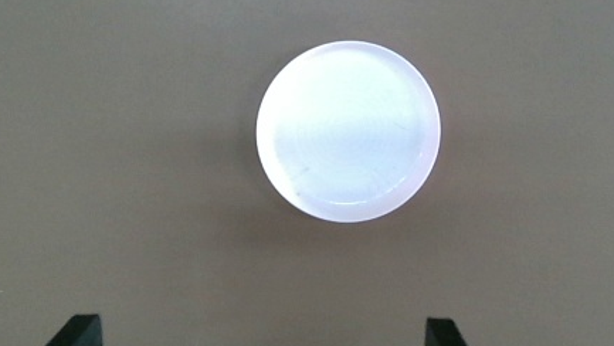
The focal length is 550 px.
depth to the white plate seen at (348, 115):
22.2 in.
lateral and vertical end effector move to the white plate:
Right 2.3 in / up 1.2 in.
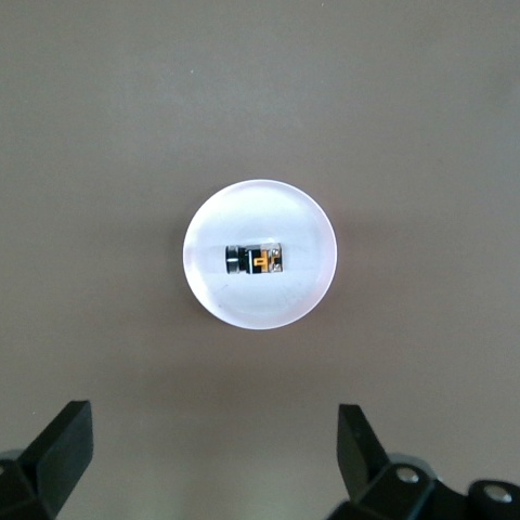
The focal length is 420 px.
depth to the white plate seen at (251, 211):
19.8 in.
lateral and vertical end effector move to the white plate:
Right 0.8 in / up 3.1 in.
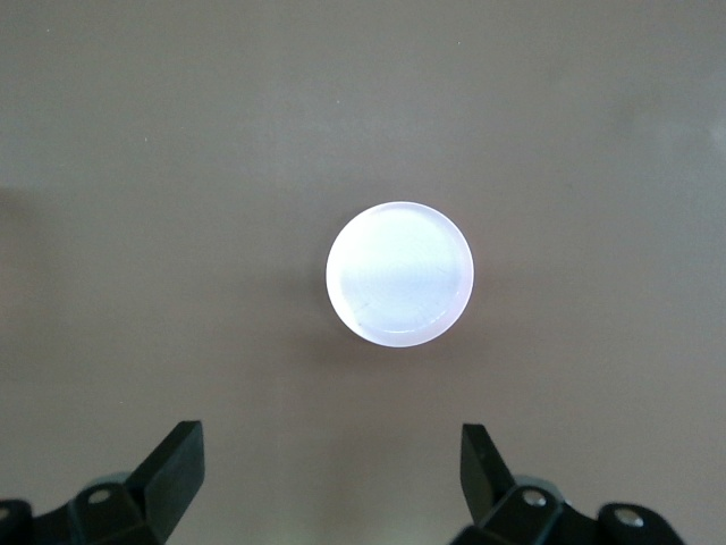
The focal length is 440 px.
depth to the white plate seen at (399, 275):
22.3 in.
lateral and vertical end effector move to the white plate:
Right 2.3 in / up 0.5 in.
